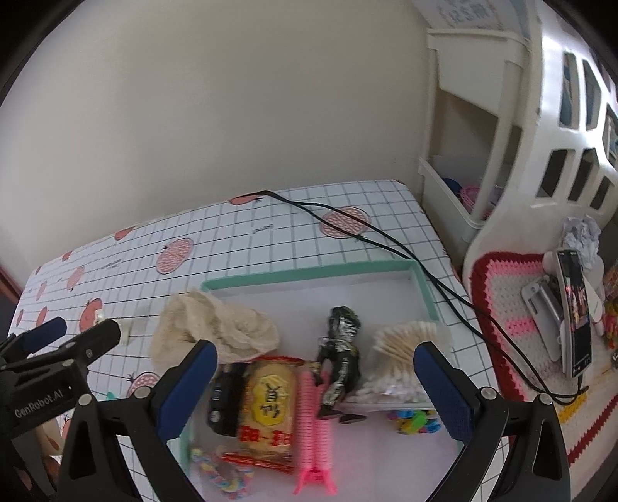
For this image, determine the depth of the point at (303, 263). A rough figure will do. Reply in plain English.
From where the picture was taken, the point at (303, 263) is about 28 centimetres away.

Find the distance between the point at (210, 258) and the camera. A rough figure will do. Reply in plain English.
Relative to the camera, the point at (210, 258) sits at a depth of 30 centimetres.

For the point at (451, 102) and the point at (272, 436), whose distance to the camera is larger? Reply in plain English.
As for the point at (451, 102) and the point at (272, 436), the farther away is the point at (451, 102).

